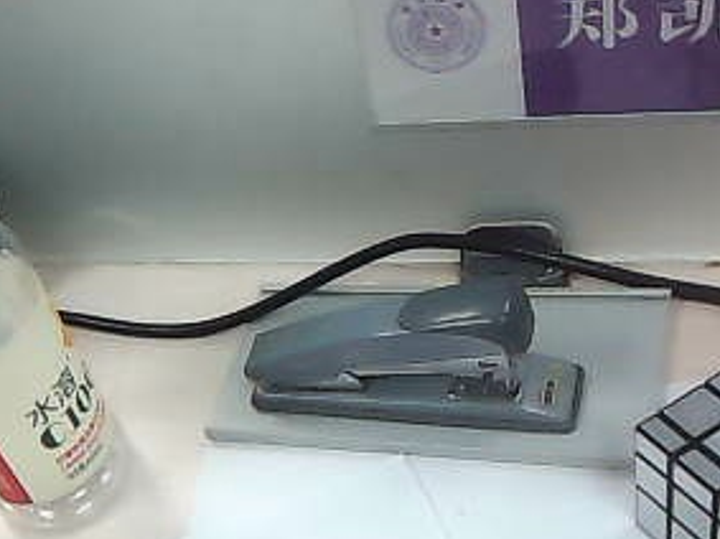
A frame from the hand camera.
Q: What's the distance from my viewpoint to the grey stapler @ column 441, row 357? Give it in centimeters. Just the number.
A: 44.3
